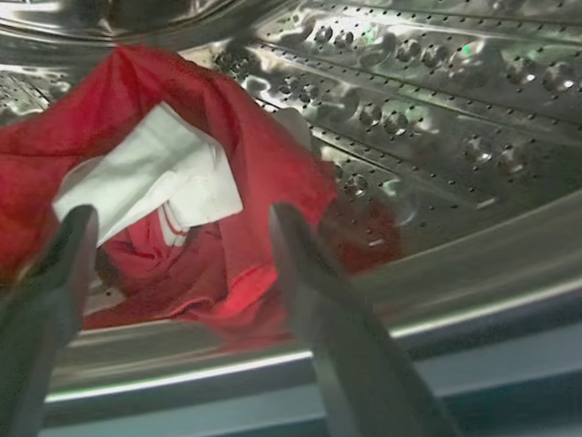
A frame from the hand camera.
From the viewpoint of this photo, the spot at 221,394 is 0.162 m away.
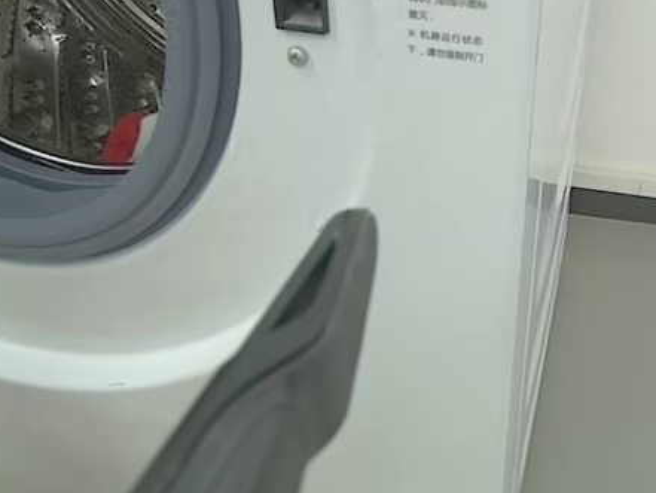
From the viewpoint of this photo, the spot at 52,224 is 0.440 m away.
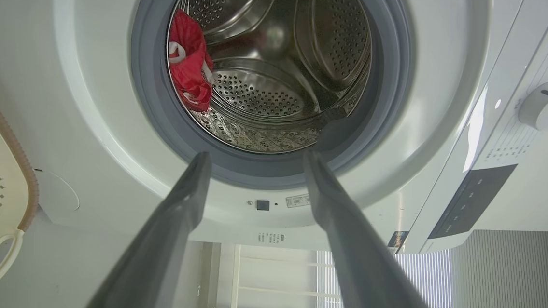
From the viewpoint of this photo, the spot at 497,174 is 0.353 m away.
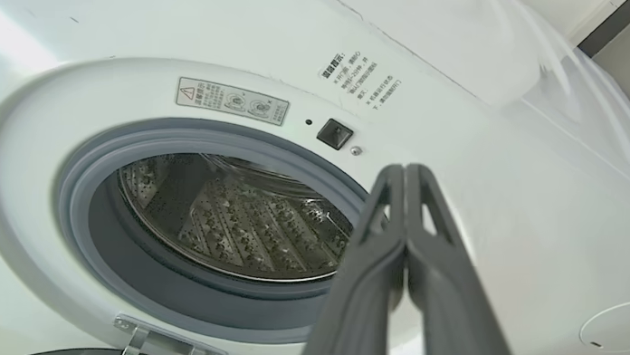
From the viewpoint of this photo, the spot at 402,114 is 0.308 m away.
